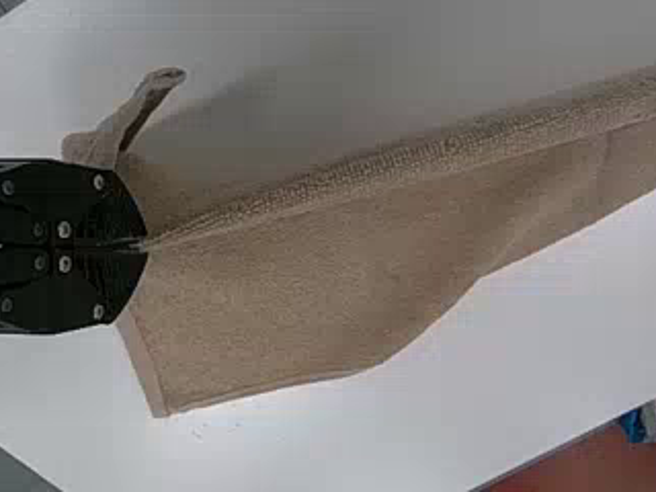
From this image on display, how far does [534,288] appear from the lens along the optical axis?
402 mm

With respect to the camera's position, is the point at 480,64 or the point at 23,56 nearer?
the point at 23,56

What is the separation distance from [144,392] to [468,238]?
288 millimetres

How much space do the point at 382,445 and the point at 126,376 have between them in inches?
10.20

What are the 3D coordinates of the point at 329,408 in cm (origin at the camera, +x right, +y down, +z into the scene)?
(0.0, 15.1, 41.3)

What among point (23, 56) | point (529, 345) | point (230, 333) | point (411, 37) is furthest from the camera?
point (529, 345)

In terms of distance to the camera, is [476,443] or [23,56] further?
[476,443]

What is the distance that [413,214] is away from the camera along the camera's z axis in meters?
0.33

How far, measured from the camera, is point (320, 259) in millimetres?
330

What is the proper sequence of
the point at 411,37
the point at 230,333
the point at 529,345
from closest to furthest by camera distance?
1. the point at 411,37
2. the point at 230,333
3. the point at 529,345

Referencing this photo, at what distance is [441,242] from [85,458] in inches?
14.08

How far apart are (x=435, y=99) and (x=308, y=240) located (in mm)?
130

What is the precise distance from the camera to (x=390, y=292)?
1.183ft

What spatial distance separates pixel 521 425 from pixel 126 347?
1.330 ft

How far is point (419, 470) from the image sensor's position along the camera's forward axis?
1.582 feet

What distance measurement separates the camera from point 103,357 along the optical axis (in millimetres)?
336

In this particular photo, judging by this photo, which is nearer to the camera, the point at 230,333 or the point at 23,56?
the point at 23,56

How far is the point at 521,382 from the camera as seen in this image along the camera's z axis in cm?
45.5

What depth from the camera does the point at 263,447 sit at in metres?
0.42

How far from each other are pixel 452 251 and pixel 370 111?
12.7 centimetres

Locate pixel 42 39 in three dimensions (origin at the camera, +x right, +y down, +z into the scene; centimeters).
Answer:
(-16.2, -11.7, 23.7)

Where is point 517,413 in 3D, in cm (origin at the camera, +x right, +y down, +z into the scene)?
(19.4, 17.2, 47.4)

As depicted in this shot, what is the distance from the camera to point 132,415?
36.7 cm
